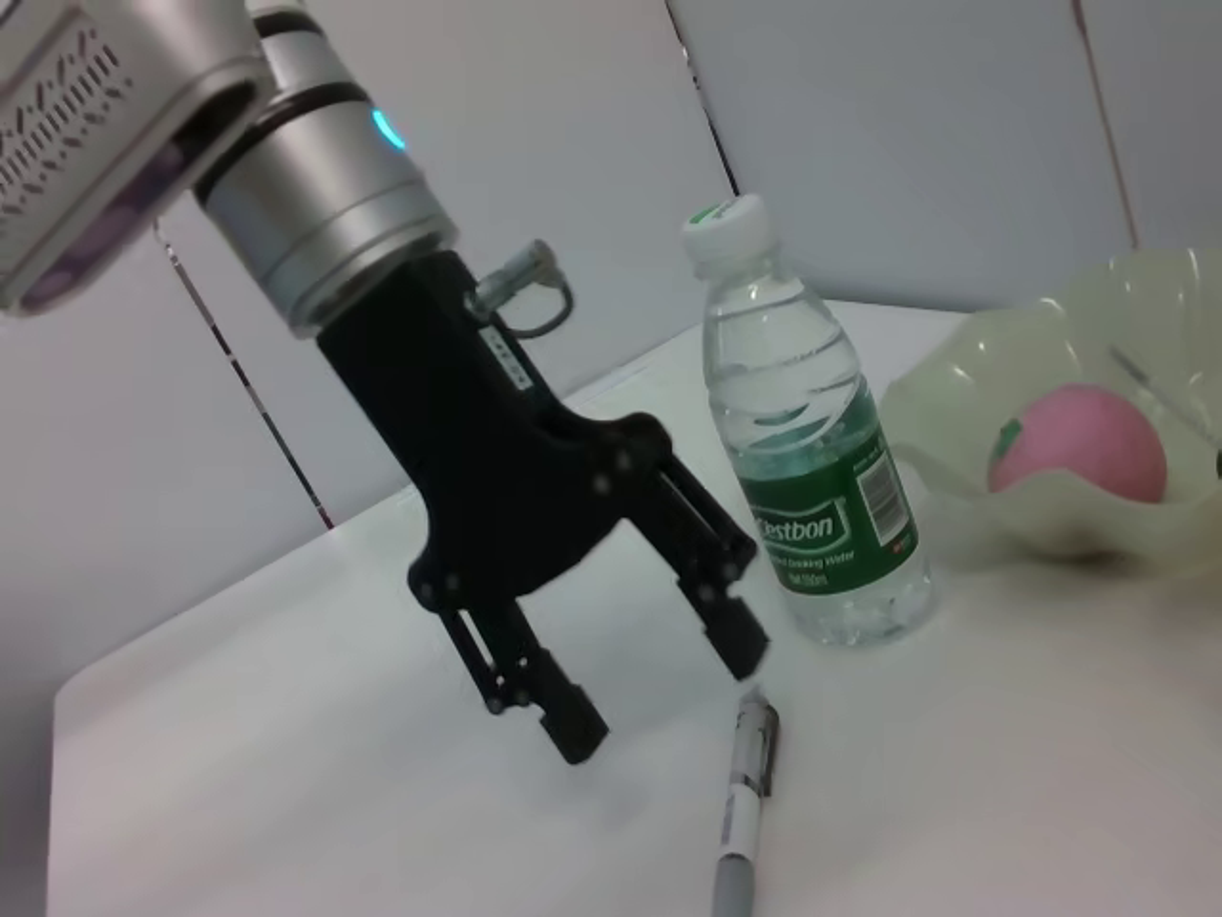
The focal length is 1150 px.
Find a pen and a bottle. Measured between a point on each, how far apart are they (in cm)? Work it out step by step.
Pen: pixel (757, 730), depth: about 42.5 cm
Bottle: pixel (791, 402), depth: about 42.0 cm
Gap across the image: about 12.1 cm
Depth gap = 42.5 - 42.0 = 0.5 cm
Distance = sqrt(gap across the image^2 + depth gap^2) = sqrt(12.1^2 + 0.5^2) = 12.1 cm
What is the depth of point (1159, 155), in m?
0.549
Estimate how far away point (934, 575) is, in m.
0.487
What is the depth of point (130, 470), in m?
0.780
